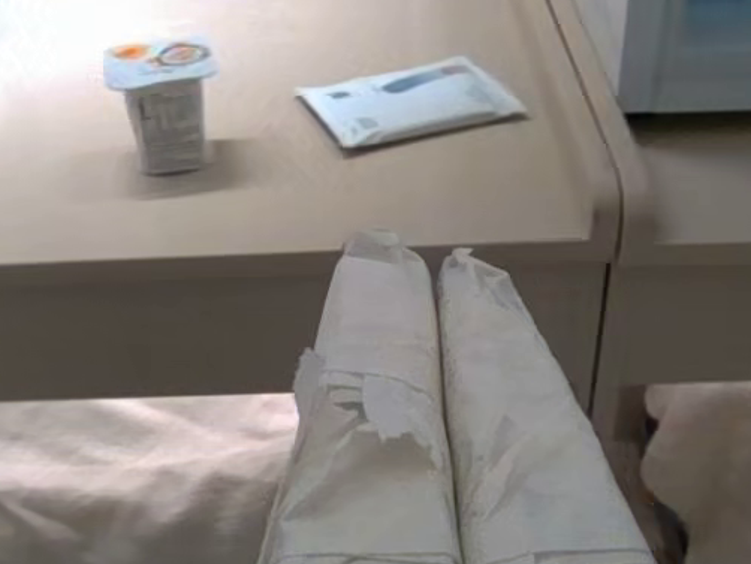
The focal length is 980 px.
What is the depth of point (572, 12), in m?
0.691
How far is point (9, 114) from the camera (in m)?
0.667
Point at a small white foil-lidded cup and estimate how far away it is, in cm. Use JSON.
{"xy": [159, 68], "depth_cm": 55.7}
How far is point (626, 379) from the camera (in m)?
0.572
